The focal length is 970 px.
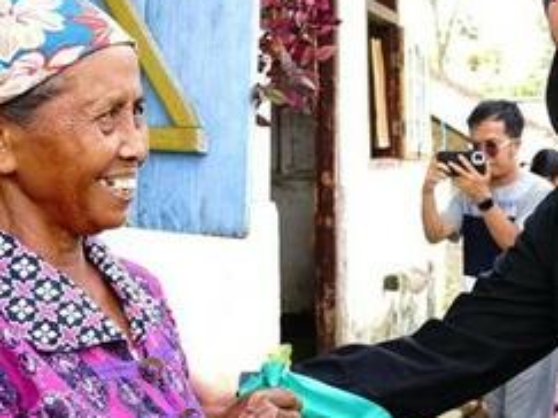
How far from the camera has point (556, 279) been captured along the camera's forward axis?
1.62 m

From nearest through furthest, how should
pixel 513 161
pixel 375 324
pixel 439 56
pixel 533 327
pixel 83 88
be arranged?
pixel 83 88 → pixel 533 327 → pixel 513 161 → pixel 375 324 → pixel 439 56

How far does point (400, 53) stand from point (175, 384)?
6.32 m

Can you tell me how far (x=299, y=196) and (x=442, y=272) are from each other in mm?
1789

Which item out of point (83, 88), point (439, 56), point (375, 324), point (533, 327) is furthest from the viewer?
point (439, 56)

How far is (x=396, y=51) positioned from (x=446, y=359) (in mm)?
5985

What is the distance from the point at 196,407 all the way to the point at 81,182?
409mm

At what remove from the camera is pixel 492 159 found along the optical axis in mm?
4529

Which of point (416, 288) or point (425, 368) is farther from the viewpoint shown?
point (416, 288)

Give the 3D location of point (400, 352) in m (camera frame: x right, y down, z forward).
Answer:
(0.23, 0.27, 1.82)

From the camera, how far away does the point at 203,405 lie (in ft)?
5.62

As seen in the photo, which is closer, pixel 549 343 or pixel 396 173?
pixel 549 343

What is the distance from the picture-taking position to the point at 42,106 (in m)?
1.36

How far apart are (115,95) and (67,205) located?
0.55ft

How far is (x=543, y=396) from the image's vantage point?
4422 millimetres

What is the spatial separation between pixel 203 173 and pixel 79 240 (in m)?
1.83

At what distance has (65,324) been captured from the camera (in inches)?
53.6

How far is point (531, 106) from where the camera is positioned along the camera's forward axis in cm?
1629

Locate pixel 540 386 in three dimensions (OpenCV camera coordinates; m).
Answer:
(1.22, 0.83, 4.40)

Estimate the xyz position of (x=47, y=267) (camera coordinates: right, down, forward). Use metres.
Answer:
(-0.31, 0.08, 1.40)

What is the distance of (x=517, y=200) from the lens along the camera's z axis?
4.53 meters

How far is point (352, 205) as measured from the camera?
251 inches

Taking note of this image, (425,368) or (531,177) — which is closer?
(425,368)
